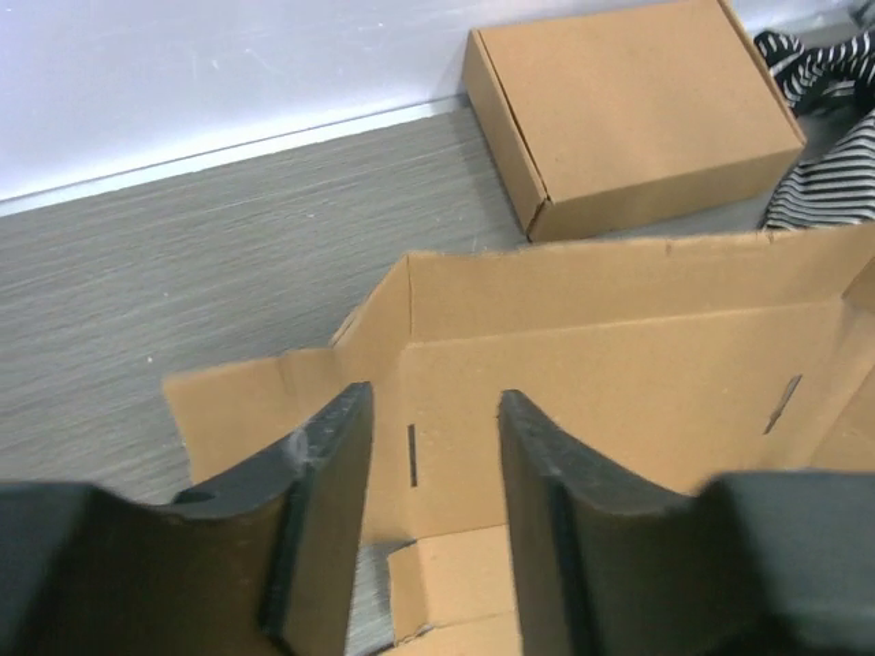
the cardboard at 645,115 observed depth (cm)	46.2
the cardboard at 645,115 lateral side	right
